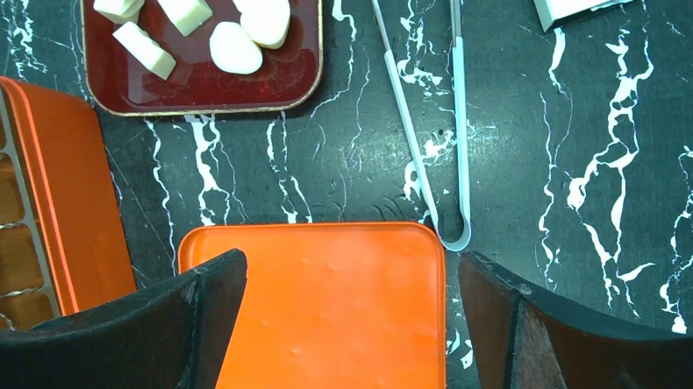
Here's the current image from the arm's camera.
<question>If you counted objects on each side of the photo's vertical midline, which side's count, right or left, would include the dark red tray at <203, 91>?</question>
<answer>left</answer>
<question>Suppose the image is cut down the middle and the two halves trade places. Would the part of the dark red tray at <203, 91> then sit in the left-hand half?</question>
<answer>no</answer>
